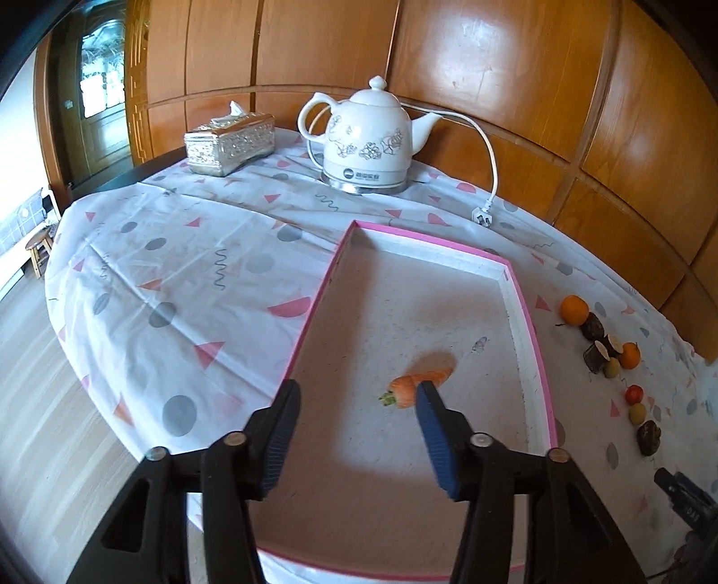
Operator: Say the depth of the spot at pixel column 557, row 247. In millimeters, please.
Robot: About 392 millimeters
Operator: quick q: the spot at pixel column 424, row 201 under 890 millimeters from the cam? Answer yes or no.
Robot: Yes
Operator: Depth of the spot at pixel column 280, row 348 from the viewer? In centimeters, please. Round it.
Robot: About 21 centimeters
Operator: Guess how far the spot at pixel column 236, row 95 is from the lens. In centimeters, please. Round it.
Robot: About 54 centimeters
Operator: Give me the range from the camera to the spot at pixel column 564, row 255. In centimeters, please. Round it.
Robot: About 38 centimeters
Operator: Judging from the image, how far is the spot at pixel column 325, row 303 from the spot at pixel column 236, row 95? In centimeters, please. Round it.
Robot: About 75 centimeters
